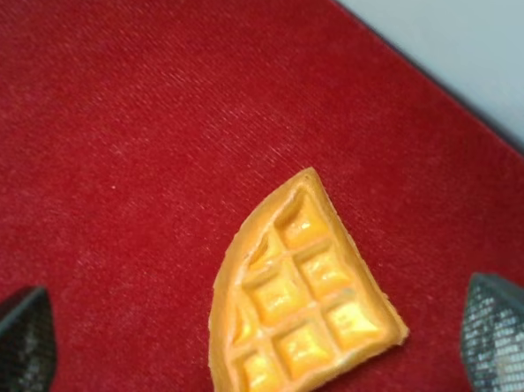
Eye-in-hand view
The distance between the lens and the slice is 0.212 meters.
The side offset from the fingertips to the slice works out to 0.020 meters right.
